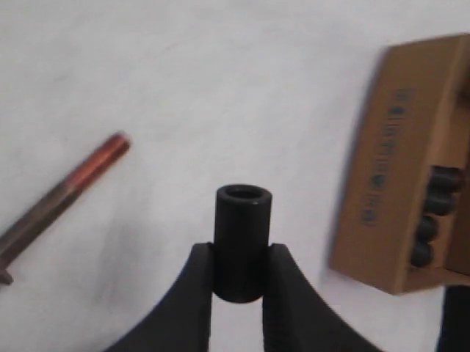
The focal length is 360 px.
What is the real-world size of the short black sleeve at (244,213) at its longest? Roughly is fine. Around 4 centimeters
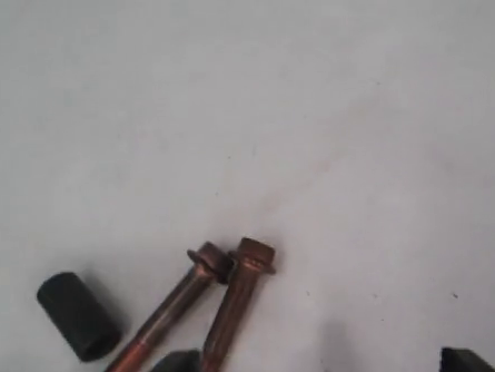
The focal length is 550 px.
What is the real-world size of the loose sleeve at (79,315) at its longest? Roughly is fine. Around 4 centimeters
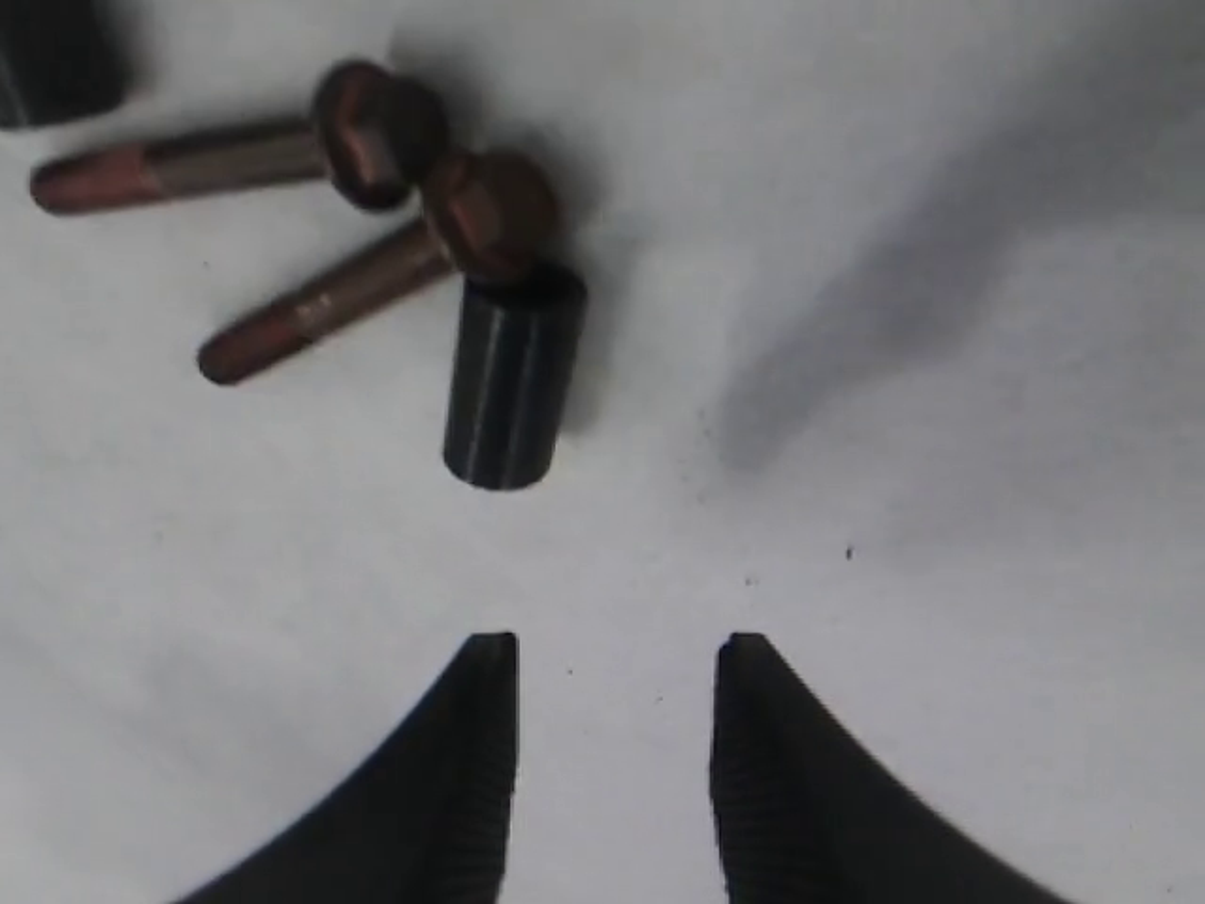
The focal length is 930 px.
What is the real-world size of the black sleeve at (513,377) at its longest? Roughly is fine. Around 3 centimeters
